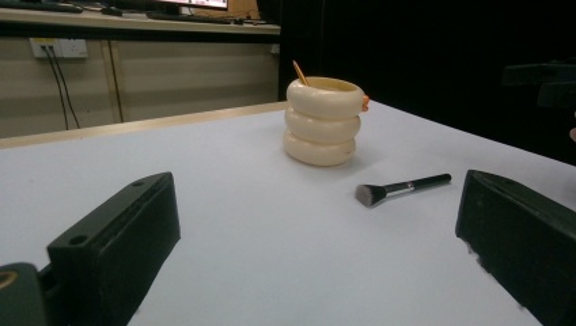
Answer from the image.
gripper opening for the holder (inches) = 3.9
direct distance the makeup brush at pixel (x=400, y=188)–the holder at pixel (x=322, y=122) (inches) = 4.7
